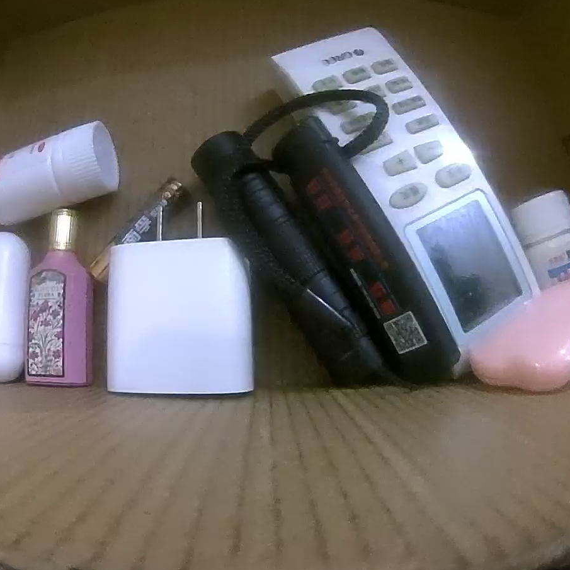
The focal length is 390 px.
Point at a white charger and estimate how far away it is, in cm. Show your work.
Location: (180, 306)
Edge pixels: (180, 239), (180, 394)
Span in pixels = 394 - 239 = 155 px
Real span ≈ 4.2 cm
Distance = focal length × real span / span in pixels = 390 × 4.2 / 155 = 10.6 cm
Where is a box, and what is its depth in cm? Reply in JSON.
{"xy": [36, 4], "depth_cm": 12.8}
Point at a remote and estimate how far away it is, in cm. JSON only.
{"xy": [422, 172], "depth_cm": 10.7}
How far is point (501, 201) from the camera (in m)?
0.119
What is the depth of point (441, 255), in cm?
10.4
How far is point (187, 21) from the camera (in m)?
0.143
